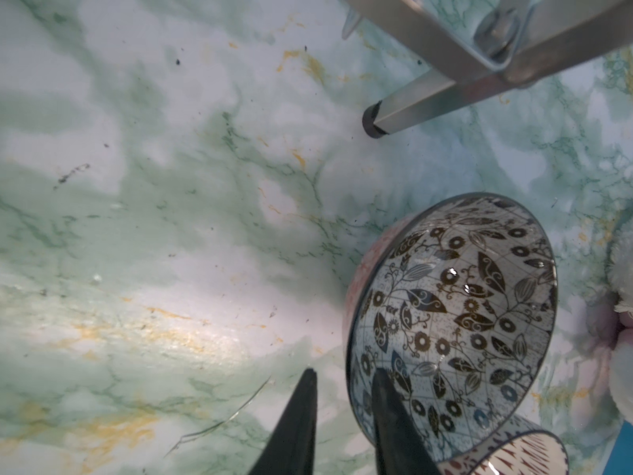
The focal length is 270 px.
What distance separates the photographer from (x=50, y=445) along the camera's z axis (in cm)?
12.9

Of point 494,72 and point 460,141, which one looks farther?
point 460,141

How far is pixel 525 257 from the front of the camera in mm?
132

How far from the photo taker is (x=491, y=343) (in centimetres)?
14.9

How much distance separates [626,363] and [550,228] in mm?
128

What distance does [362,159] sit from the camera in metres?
0.149

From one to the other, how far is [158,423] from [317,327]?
0.293 ft

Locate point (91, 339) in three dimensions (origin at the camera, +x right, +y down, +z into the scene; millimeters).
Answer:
(-98, 42, 126)

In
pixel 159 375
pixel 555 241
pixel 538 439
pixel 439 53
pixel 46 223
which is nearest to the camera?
pixel 439 53

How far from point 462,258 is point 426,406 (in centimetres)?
8.0

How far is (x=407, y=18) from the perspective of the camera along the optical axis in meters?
0.064

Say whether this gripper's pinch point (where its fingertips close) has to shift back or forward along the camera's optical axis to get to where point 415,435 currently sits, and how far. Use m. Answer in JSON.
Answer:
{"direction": "back", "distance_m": 0.031}

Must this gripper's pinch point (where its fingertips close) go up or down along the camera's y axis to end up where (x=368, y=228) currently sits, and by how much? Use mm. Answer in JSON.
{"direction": "up", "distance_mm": 54}

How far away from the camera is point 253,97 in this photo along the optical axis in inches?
5.05

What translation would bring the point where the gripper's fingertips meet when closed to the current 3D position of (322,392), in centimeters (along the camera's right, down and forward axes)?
(-0.4, 4.1, 7.0)

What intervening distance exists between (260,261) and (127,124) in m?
0.079

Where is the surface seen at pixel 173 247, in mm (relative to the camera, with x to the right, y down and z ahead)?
(-66, 4, 129)

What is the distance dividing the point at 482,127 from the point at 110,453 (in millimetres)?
270

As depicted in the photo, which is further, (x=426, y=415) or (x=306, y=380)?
(x=426, y=415)

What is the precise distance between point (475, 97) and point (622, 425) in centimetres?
47.9

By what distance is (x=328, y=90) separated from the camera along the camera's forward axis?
0.138 meters

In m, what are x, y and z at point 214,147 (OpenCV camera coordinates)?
(-0.047, -0.039, 0.127)

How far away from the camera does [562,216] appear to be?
0.690 feet

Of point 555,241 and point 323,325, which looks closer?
point 323,325

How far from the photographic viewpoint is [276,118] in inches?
5.23

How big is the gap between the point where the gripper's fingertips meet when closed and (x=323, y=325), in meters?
0.063

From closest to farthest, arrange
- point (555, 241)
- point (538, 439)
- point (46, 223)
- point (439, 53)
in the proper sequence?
point (439, 53), point (46, 223), point (538, 439), point (555, 241)
